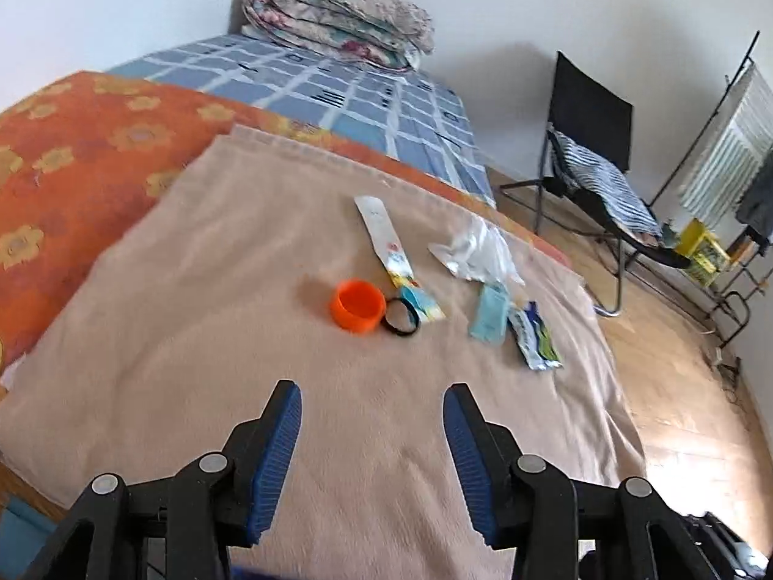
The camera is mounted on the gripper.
true width of the orange cap located at (359,303): 5 centimetres
farther from viewpoint the tan blanket located at (186,322) vs the orange flowered sheet located at (91,151): the orange flowered sheet
the orange cap located at (359,303) depth estimate: 36 centimetres
